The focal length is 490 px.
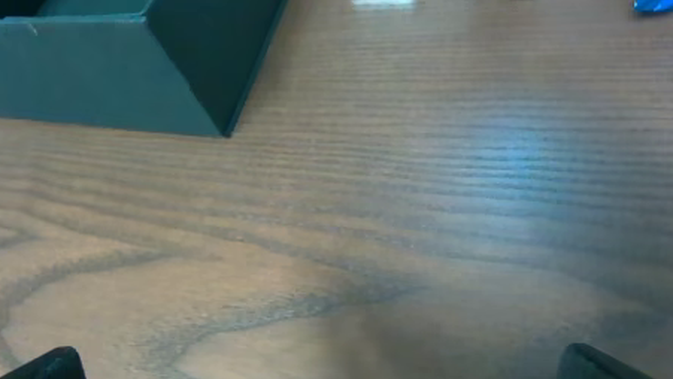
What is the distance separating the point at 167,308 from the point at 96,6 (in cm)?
23.6

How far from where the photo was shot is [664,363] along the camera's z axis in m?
0.16

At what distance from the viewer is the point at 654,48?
22.3 centimetres

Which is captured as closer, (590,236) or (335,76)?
(590,236)

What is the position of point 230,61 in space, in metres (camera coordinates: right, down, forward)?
(-0.052, -0.063, 0.238)

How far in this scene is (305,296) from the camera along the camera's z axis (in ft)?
0.64

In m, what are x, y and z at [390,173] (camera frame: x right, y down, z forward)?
(0.024, -0.007, 0.217)

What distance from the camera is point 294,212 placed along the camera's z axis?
0.22 m

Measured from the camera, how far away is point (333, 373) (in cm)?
17.9

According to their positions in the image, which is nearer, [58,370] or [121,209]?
[58,370]

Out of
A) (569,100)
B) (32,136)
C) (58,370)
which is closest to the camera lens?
(58,370)

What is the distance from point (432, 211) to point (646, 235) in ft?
0.26

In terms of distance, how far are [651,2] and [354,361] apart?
20.3 cm

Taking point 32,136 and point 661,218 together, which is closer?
point 661,218

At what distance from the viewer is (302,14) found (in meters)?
0.28

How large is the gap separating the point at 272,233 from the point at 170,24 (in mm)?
95

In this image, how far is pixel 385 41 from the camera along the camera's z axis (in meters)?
0.26

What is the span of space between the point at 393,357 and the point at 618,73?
0.521 ft

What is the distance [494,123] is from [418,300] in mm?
89

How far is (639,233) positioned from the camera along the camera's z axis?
0.601 feet

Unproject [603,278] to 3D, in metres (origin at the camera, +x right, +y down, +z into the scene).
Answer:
(0.096, 0.032, 0.177)

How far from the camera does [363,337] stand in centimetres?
18.3

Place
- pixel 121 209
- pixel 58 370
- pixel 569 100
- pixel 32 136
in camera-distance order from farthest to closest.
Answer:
pixel 32 136, pixel 121 209, pixel 569 100, pixel 58 370
